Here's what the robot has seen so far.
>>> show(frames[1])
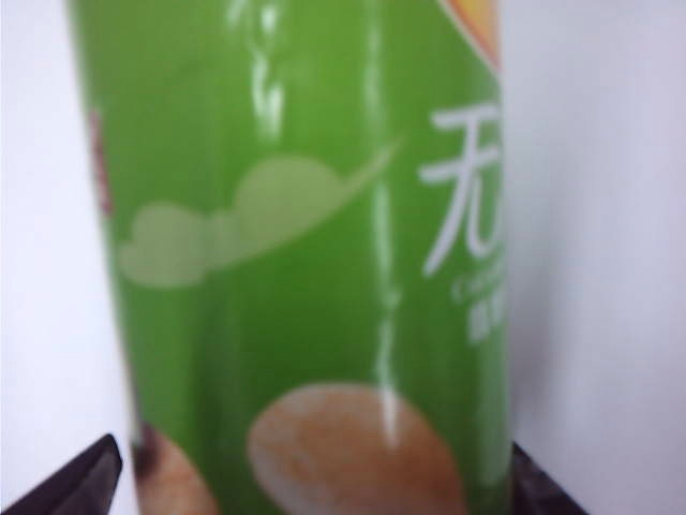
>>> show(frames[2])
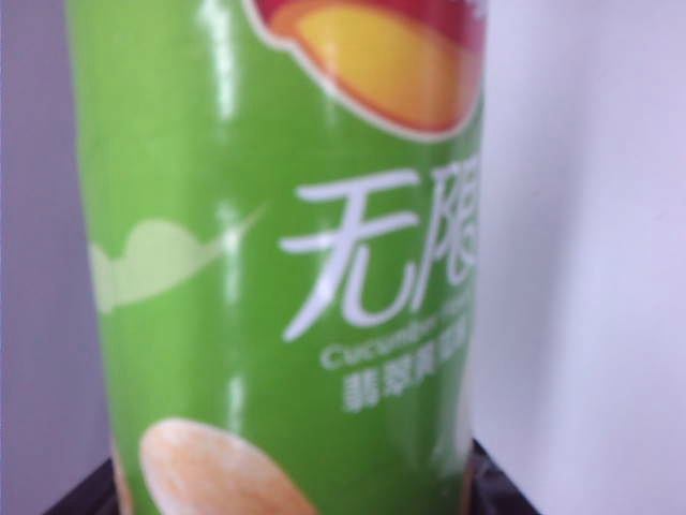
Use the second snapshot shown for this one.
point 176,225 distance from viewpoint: 6.5 cm
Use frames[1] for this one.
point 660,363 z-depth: 12.5 cm
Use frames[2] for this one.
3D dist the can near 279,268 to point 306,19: 3.1 cm
